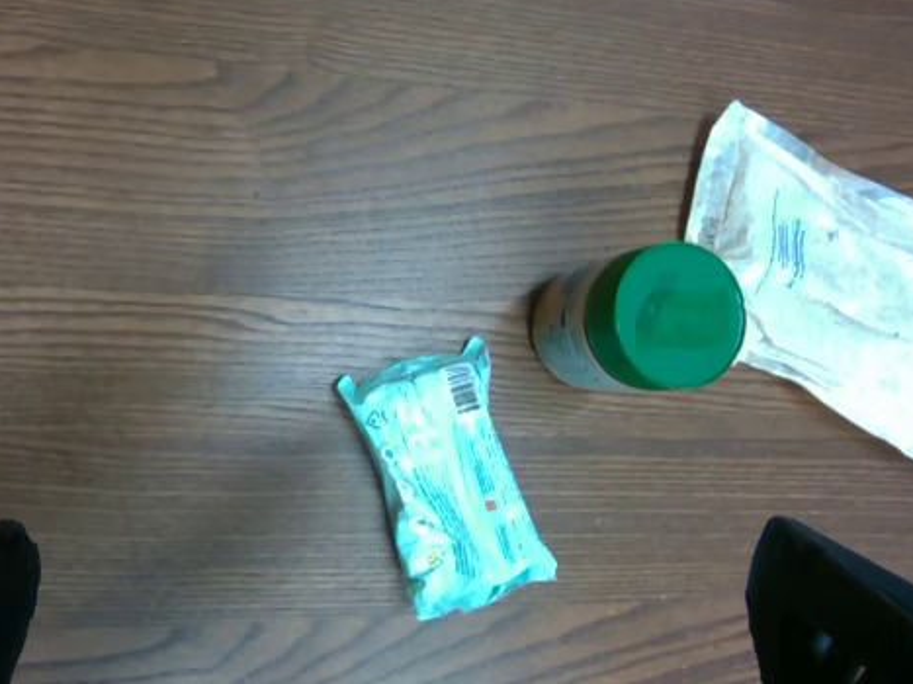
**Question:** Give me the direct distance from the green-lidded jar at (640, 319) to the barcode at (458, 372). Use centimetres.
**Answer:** 9.0 centimetres

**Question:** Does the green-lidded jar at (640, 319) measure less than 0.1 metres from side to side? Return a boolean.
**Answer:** true

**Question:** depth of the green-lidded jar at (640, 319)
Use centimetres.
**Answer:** 27.3 centimetres

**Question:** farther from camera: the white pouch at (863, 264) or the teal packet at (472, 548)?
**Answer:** the white pouch

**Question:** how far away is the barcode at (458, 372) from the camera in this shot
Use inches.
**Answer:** 12.6 inches

